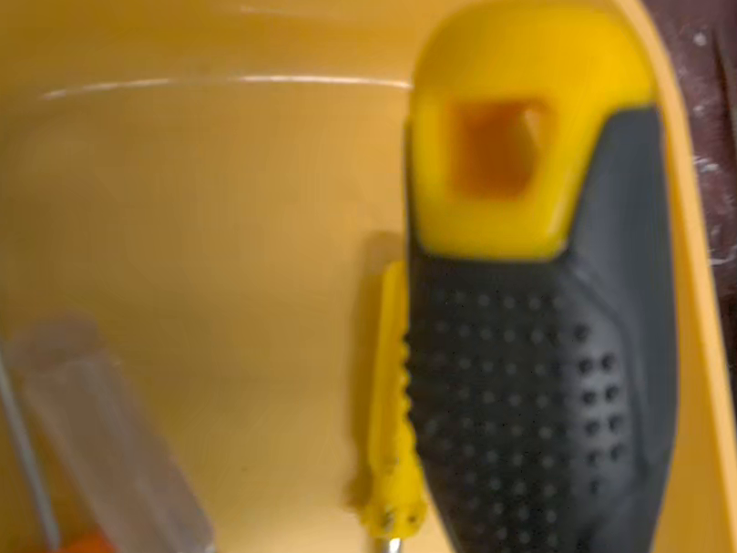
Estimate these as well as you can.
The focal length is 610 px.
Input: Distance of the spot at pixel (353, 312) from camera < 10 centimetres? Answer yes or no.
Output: No
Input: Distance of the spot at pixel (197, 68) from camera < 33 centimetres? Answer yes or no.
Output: Yes
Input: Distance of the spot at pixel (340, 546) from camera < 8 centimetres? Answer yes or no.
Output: No
